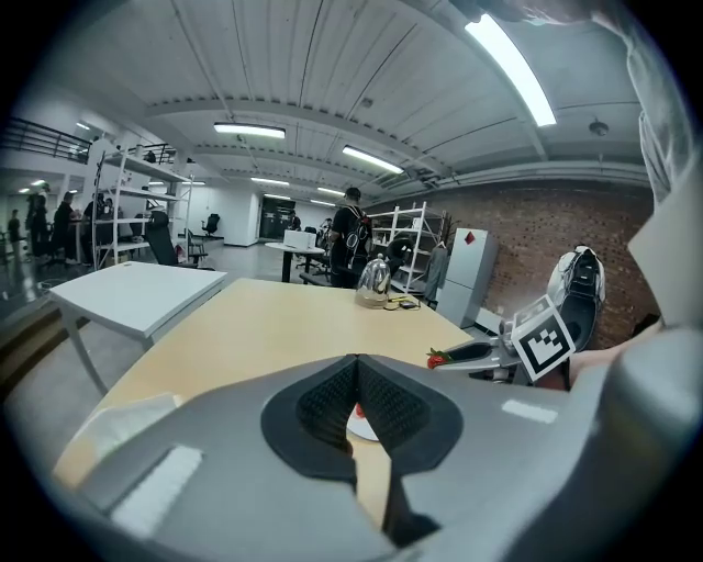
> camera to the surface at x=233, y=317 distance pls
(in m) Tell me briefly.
0.44 meters or so.
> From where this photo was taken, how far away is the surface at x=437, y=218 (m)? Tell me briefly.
Roughly 3.30 meters.
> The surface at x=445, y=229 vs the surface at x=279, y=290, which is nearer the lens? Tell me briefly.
the surface at x=279, y=290
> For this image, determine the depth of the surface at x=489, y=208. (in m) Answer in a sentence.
It's 2.26 meters away.
